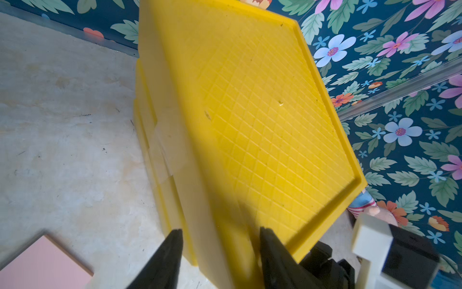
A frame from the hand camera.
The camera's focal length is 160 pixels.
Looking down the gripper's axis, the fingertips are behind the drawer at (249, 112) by 5.9 cm.
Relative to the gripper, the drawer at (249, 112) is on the right.
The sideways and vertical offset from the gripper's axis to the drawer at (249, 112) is 2.0 cm to the right and 5.3 cm up.
